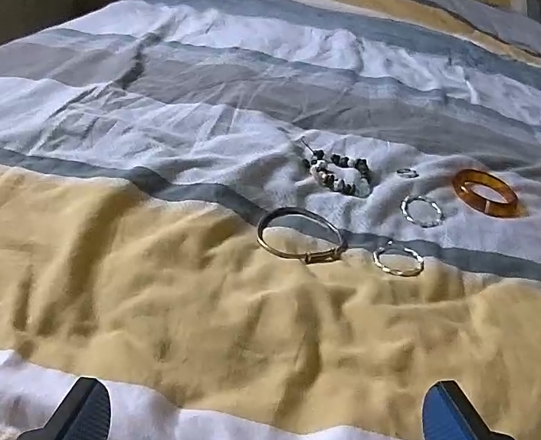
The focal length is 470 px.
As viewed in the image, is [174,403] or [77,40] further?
[77,40]

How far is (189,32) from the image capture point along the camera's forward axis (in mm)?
848

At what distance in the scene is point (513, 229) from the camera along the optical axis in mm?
418

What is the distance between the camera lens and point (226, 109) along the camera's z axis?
54.7 centimetres

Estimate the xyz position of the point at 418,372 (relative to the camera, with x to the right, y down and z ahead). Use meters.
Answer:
(0.088, 0.090, 0.261)

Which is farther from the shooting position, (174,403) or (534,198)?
(534,198)

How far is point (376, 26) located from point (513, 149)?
27.60 inches

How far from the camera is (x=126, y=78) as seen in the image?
1.958ft

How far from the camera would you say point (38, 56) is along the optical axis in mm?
668

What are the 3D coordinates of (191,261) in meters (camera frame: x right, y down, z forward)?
(-0.056, 0.029, 0.328)

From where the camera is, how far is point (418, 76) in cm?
80.9

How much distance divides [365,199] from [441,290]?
4.70 inches

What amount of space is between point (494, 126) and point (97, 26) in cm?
74.3

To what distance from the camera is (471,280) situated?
35.3cm

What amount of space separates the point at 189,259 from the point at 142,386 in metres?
0.111

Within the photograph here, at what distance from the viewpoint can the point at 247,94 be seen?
588 millimetres

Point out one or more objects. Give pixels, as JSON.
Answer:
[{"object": "thin gold bangle", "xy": [300, 235]}, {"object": "amber bangle", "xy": [486, 195]}, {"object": "beaded bracelet", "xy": [341, 174]}]

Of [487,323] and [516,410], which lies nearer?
[516,410]
